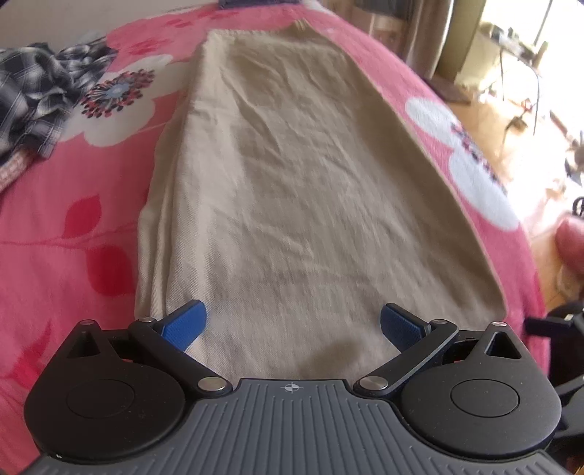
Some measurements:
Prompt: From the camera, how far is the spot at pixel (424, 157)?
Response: 230 millimetres.

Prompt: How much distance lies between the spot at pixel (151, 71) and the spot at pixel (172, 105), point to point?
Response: 137 millimetres.

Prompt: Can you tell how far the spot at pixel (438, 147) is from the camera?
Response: 254 millimetres.

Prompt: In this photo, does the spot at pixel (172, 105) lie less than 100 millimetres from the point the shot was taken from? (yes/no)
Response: No.

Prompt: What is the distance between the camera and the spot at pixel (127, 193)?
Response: 211 millimetres.

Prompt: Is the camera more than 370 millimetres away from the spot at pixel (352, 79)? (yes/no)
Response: No.

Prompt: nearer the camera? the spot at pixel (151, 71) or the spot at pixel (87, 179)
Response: The spot at pixel (87, 179).

